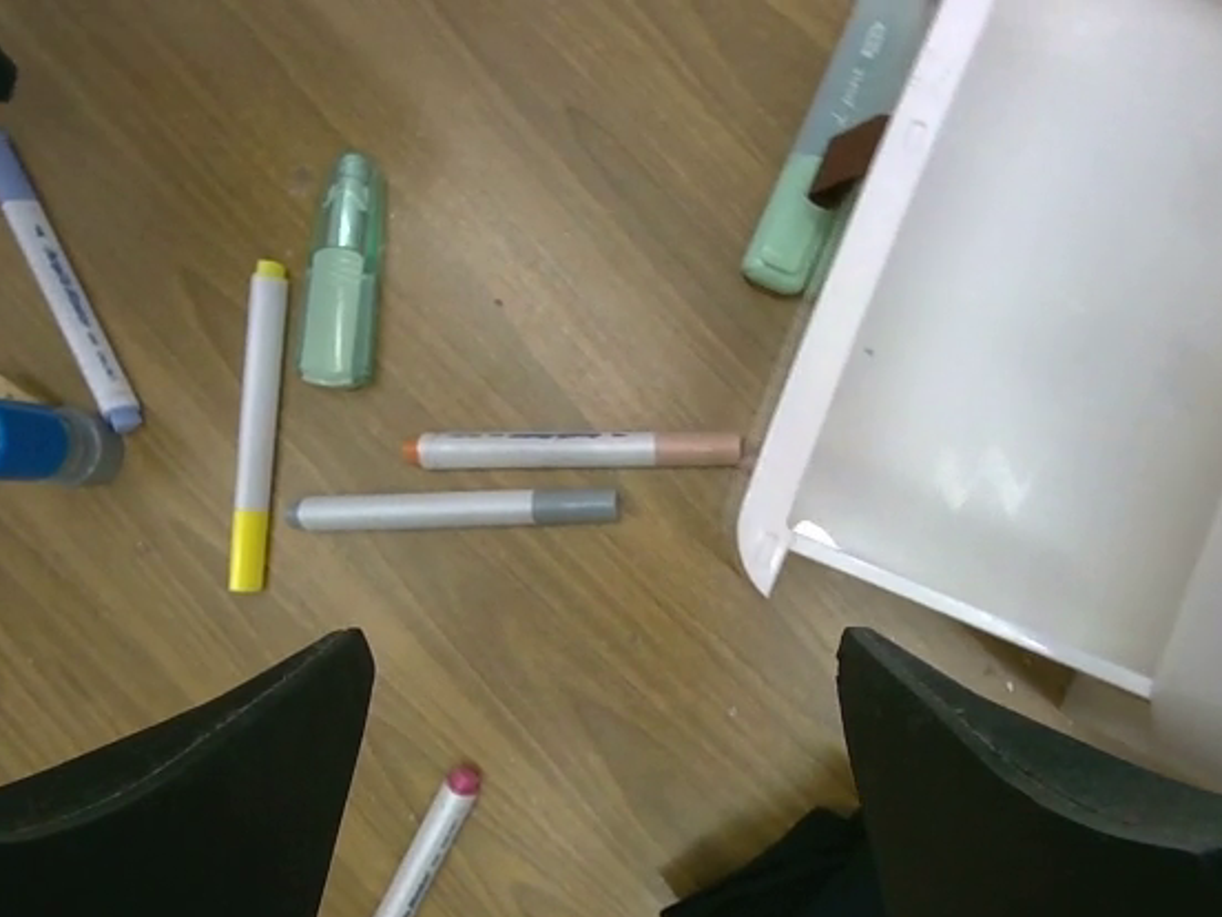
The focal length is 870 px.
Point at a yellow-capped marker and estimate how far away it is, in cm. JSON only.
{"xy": [266, 284], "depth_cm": 31.8}
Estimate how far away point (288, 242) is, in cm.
32.6
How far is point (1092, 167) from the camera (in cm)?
31.0
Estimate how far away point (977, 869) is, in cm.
8.9
